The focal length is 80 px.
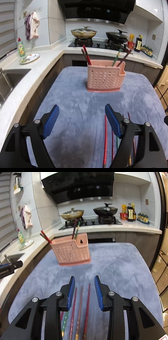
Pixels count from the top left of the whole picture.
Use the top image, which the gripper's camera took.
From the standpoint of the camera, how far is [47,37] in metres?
0.630

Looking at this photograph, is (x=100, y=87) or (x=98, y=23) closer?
(x=100, y=87)

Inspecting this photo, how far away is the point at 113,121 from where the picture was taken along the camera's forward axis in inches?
3.11

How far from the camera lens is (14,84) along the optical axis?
444 mm

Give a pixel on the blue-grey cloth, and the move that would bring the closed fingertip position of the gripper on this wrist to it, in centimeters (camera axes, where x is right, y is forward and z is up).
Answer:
(78, 102), offset (-1.9, 21.7, -4.6)

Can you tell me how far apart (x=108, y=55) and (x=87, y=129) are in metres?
0.680

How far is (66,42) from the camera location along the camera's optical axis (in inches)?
39.25

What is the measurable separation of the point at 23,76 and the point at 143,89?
0.747 metres

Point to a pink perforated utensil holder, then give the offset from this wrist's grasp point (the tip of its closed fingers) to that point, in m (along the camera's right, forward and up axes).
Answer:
[105,79], offset (0.097, 0.211, 0.056)

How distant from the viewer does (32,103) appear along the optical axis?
337 mm

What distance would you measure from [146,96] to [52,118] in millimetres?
501

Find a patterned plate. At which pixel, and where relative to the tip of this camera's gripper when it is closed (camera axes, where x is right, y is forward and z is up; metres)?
(29, 58), offset (-0.468, 0.419, 0.256)

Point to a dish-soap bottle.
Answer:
(21,47)

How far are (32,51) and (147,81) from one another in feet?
3.803

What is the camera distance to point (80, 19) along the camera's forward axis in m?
0.867

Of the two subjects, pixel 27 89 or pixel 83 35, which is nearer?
pixel 27 89

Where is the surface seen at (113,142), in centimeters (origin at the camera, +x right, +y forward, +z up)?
(10.6, 20.8, -20.5)

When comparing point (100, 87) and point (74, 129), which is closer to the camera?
point (74, 129)

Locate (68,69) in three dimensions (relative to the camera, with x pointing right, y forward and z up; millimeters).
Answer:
(-112, 556, 103)

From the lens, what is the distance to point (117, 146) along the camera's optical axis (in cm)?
19.2

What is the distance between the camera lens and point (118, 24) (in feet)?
2.859

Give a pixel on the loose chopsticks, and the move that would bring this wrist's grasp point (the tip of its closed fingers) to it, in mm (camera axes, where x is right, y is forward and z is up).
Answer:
(105, 139), offset (83, 90, -159)
